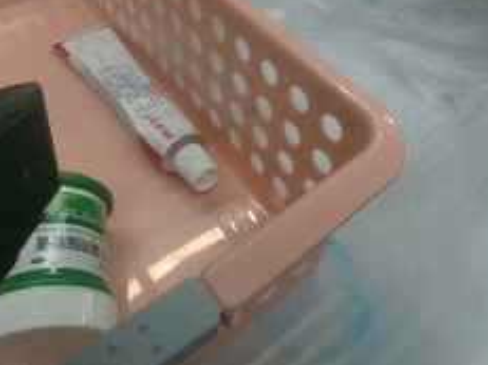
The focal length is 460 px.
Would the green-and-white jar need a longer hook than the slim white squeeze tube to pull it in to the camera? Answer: No.
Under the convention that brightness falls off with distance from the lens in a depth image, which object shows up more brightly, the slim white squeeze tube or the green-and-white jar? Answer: The green-and-white jar.
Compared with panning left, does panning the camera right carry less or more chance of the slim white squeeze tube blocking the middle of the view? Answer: Less.
